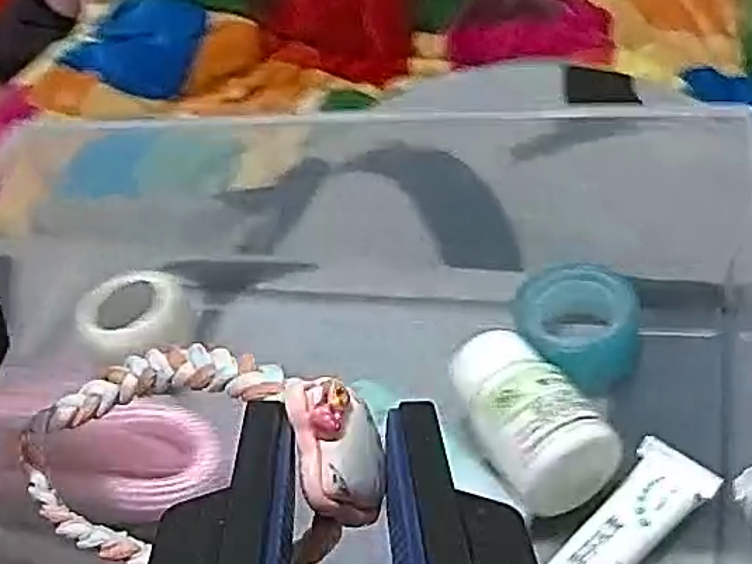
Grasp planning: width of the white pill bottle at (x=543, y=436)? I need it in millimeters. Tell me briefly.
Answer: That'd be about 28 millimetres.
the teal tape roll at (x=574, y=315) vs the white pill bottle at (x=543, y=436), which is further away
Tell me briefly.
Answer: The teal tape roll, by depth.
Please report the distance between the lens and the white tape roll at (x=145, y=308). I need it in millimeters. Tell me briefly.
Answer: Estimated at 294 millimetres.
